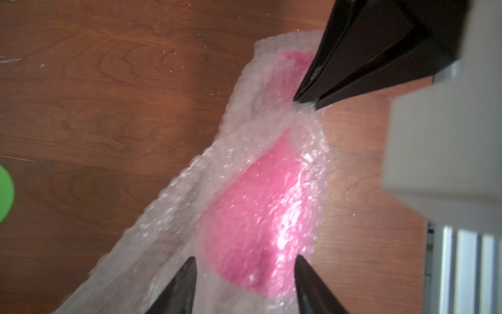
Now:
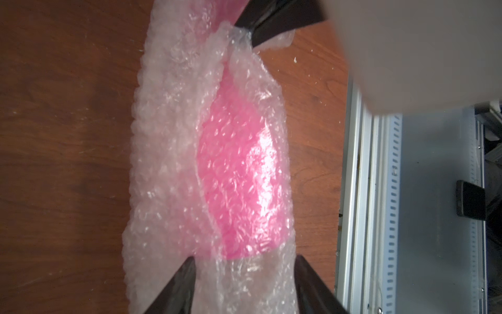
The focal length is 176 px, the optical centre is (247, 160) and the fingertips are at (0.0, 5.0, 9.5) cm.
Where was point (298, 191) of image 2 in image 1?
[361, 200]
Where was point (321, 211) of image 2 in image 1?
[396, 224]
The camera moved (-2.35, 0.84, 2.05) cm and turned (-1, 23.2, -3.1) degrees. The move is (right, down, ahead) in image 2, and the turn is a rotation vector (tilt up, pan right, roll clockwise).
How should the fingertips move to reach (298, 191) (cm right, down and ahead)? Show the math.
Same point in image 1: (361, 200)
Lens distortion: small
Corrected for the turn = (361, 200) rotated by (1, -23.2, 3.1) degrees = (275, 195)
Disparity in x = 275 - 298 = -23 px
Pixels from centre = 275 - 247 = 28 px
Depth = (focal length * move right - pixels from centre * move ahead) / disparity = (176 * (-2.35) - 28 * 2.05) / (-23) = (-413.6 - 57.4) / (-23) = -471 / (-23) = 20.5 cm
Right of the camera ~ 5.9 cm
Down from the camera ~ 3.4 cm
From the fingertips = (right, down, depth) - fingertips = (5.9, 3.4, 20.5) - (0.0, 5.0, 9.5) = (5.9, -1.6, 11.0) cm
If I closed now, would that point be between the fingertips? no
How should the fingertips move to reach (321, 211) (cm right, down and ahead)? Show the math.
Same point in image 1: (396, 224)
Lens distortion: small
Corrected for the turn = (396, 224) rotated by (1, -23.2, 3.1) degrees = (298, 213)
Disparity in x = 298 - 321 = -23 px
Pixels from centre = 298 - 247 = 51 px
Depth = (focal length * move right - pixels from centre * move ahead) / disparity = (176 * (-2.35) - 51 * 2.05) / (-23) = (-413.6 - 104.55) / (-23) = -518.15 / (-23) = 22.5 cm
Right of the camera ~ 9.5 cm
Down from the camera ~ 6.2 cm
From the fingertips = (right, down, depth) - fingertips = (9.5, 6.2, 22.5) - (0.0, 5.0, 9.5) = (9.5, 1.2, 13.0) cm
If I closed now, would that point be between the fingertips? no
